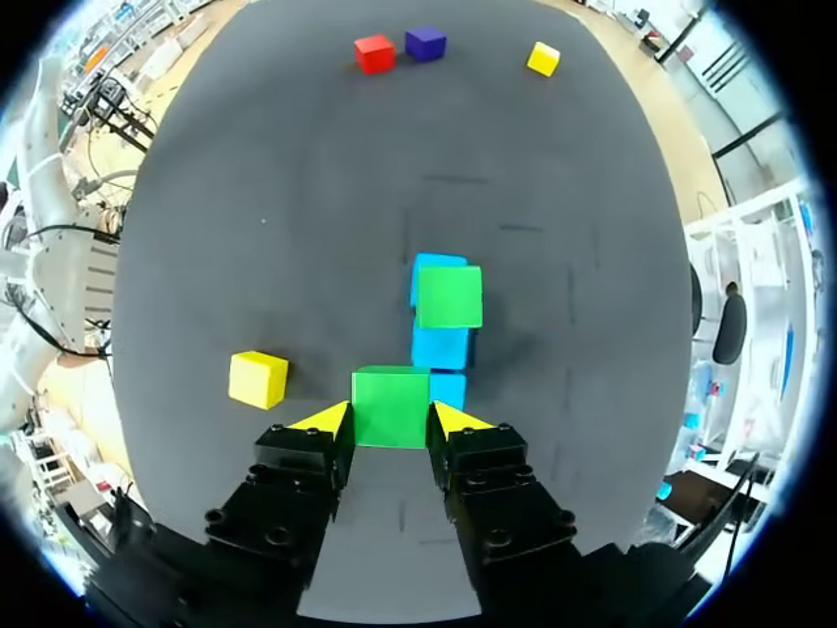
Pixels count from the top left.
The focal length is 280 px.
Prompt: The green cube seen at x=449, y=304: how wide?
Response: 31 millimetres

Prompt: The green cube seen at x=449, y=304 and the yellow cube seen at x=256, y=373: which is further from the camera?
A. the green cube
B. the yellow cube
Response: B

